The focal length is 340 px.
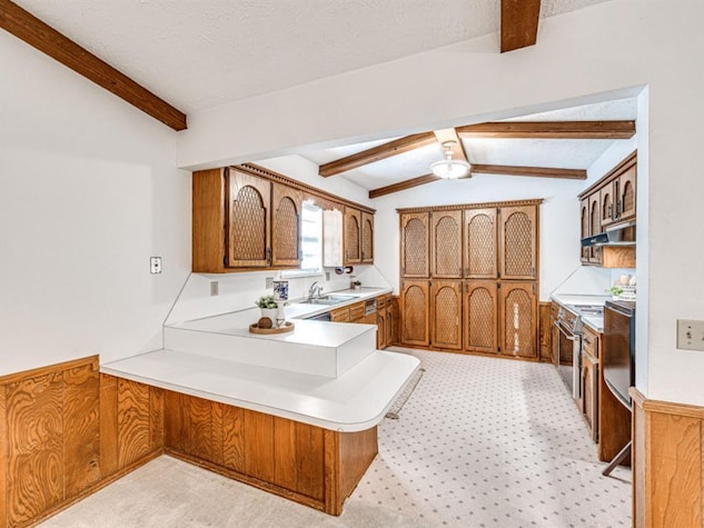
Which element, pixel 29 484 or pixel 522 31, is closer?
pixel 522 31

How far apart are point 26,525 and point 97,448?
417mm

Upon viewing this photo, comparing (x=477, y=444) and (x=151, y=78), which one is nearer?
(x=151, y=78)

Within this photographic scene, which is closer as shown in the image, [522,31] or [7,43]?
[522,31]

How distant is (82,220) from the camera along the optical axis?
2019mm

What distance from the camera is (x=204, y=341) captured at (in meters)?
2.38

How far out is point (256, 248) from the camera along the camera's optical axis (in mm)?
2868

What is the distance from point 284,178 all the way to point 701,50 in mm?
2753

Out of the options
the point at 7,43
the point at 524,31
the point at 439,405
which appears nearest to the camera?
the point at 524,31

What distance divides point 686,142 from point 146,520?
10.1ft

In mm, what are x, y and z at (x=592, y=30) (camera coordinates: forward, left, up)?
(1416, -1013, 985)

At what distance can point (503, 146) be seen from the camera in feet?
12.2

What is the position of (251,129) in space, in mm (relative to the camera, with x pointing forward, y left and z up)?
(2233, 666, 895)

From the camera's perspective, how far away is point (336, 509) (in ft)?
6.05

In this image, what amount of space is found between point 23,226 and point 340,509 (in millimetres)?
2286

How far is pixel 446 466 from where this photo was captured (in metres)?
2.29

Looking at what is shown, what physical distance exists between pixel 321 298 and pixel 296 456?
2335mm

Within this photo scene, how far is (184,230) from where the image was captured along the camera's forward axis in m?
2.64

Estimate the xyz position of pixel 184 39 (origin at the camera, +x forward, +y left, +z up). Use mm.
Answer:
(1799, 900, 1203)

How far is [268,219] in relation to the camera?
9.83ft

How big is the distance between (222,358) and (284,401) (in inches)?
34.6

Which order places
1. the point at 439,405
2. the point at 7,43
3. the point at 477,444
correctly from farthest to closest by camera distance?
the point at 439,405 > the point at 477,444 > the point at 7,43

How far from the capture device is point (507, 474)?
2200 millimetres
